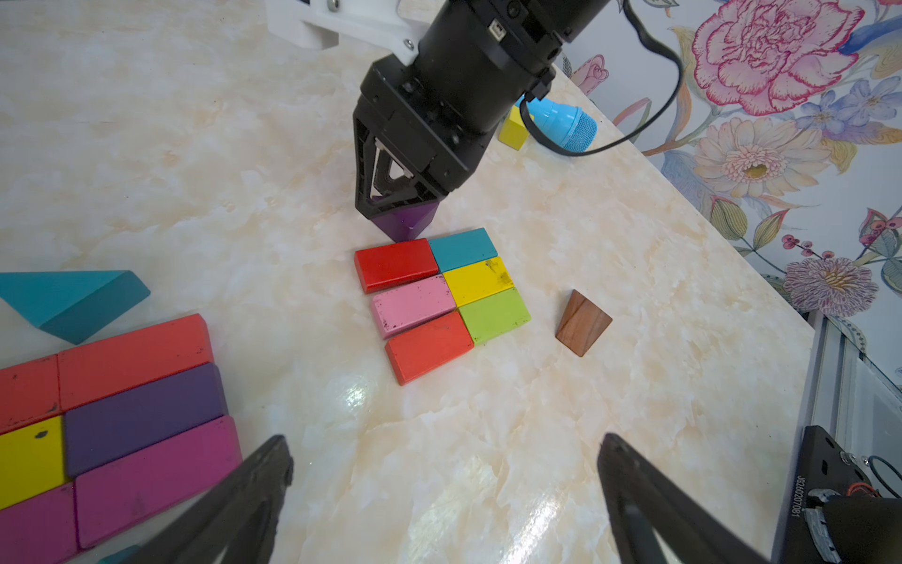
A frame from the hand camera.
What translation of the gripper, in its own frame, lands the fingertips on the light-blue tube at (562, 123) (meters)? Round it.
Right 0.14 m / up 0.07 m / forward 0.35 m.
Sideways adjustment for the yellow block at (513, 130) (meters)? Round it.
Right 0.08 m.
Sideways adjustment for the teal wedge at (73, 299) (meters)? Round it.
Left 0.19 m.
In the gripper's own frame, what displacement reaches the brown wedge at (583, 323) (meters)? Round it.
Right 0.12 m / down 0.07 m / forward 0.17 m.
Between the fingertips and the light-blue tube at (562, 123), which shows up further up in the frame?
The light-blue tube at (562, 123).
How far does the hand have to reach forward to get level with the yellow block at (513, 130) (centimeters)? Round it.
34 cm.
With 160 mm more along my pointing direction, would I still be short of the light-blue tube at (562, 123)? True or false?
True.
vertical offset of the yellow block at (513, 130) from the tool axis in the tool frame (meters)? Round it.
Up 0.06 m.
